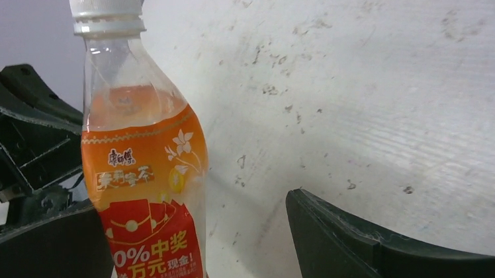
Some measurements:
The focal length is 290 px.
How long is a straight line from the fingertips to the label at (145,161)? About 5.7cm
